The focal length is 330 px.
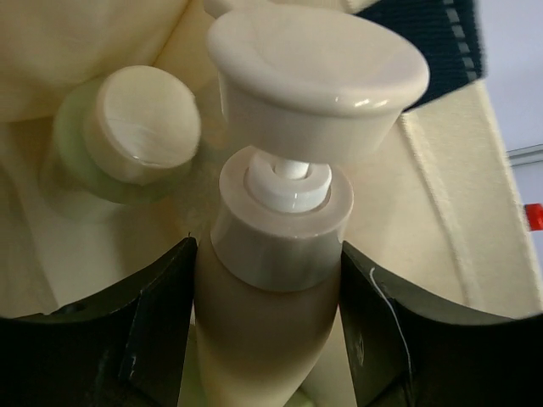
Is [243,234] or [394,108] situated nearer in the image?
[394,108]

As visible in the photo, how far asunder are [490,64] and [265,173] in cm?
42.7

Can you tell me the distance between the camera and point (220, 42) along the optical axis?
0.227 ft

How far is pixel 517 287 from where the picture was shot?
4.35 inches

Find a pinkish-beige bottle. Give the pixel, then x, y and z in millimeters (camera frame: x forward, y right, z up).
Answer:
(271, 322), at (112, 0, -39)

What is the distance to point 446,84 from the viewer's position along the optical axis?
0.324 ft

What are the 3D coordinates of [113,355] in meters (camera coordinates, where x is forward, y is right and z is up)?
(0.067, -0.033, -0.031)

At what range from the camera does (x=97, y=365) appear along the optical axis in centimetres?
6.1

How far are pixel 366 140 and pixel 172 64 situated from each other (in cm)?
13.8

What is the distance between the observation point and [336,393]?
183 millimetres

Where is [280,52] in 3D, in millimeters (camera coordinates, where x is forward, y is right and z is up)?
(69, 2, 32)

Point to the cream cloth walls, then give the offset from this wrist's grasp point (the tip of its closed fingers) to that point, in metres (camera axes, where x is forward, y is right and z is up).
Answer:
(432, 195), offset (-0.030, 0.060, 0.023)

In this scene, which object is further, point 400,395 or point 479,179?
point 479,179

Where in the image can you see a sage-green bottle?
[128,144]

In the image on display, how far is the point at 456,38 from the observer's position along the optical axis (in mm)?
92

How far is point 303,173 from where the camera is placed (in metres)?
0.09

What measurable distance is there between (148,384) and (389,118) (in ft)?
0.29

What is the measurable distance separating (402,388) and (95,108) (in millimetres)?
149

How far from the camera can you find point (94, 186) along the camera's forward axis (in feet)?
0.52

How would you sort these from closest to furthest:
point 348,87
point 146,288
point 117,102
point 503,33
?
point 348,87
point 146,288
point 117,102
point 503,33
